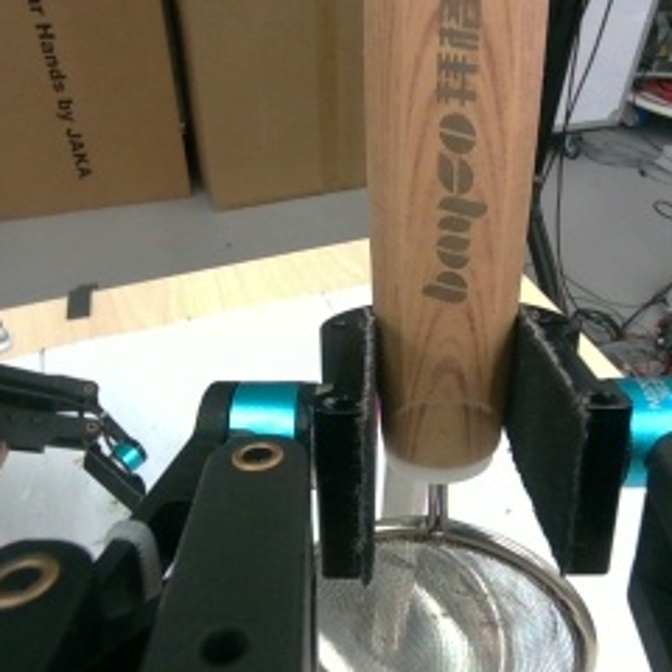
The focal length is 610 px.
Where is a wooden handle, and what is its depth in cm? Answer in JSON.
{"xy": [452, 49], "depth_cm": 8.1}
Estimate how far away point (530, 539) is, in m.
0.407
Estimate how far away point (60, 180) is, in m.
1.841
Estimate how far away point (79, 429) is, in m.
0.314
